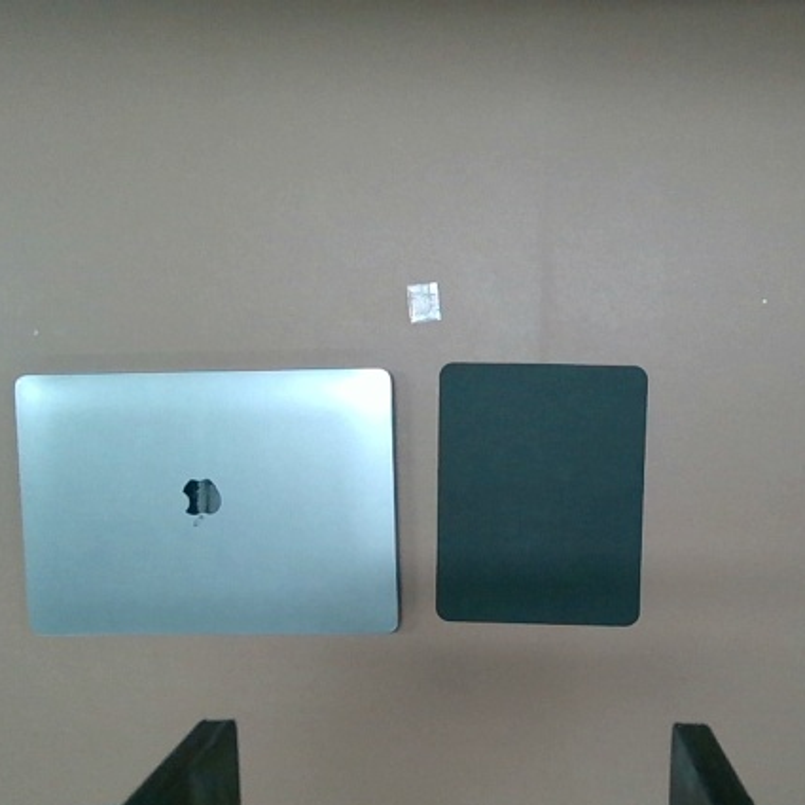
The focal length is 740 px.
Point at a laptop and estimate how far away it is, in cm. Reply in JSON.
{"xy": [199, 502], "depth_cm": 58.1}
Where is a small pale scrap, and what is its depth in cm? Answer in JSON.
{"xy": [423, 294], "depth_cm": 57.2}
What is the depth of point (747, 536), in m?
0.580
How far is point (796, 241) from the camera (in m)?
0.560
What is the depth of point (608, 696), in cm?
59.4
